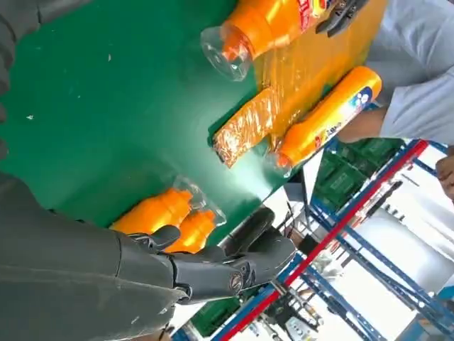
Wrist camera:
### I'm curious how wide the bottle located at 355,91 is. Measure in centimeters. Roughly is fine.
Approximately 6 cm

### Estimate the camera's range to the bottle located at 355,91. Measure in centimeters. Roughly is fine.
Approximately 60 cm

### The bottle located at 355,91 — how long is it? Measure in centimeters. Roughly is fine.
Approximately 26 cm

